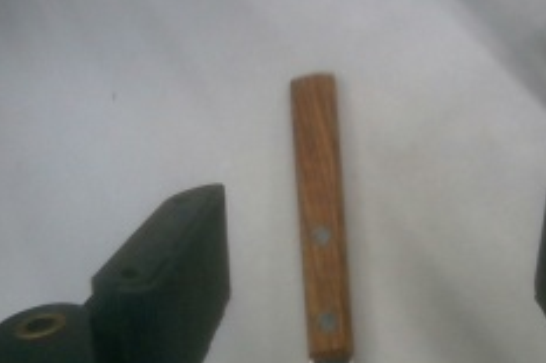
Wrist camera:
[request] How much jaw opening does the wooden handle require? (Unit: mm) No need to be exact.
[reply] It's about 14 mm across.
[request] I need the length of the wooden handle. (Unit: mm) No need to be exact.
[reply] 96 mm, roughly.
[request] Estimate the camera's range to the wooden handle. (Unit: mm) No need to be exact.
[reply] About 183 mm.
